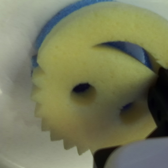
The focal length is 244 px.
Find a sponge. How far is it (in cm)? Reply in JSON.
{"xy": [111, 59], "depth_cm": 13.8}
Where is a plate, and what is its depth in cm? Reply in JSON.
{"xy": [6, 141], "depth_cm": 18.6}
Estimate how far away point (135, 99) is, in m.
0.152
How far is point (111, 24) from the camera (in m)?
0.128
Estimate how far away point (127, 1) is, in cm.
17.0
